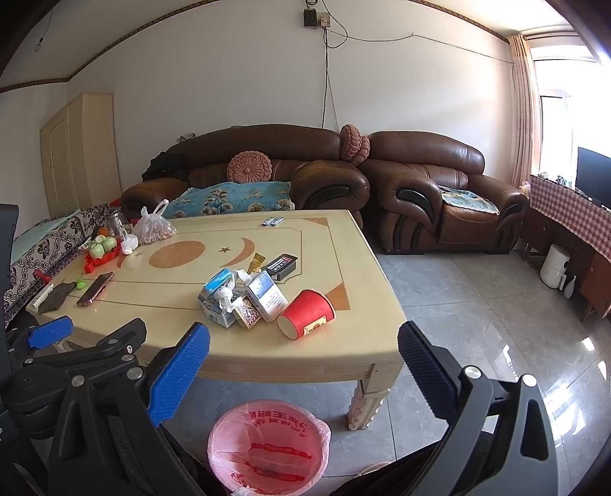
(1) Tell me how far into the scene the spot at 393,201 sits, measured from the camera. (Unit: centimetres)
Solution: Roughly 140.0 centimetres
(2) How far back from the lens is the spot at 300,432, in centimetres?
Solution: Roughly 47.4 centimetres
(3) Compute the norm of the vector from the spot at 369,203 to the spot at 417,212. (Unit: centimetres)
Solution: Roughly 36.0 centimetres
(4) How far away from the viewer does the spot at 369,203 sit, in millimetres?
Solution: Roughly 1624 millimetres
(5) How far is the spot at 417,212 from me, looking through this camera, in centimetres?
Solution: Roughly 143.2 centimetres
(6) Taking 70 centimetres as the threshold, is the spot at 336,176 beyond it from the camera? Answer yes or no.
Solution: Yes
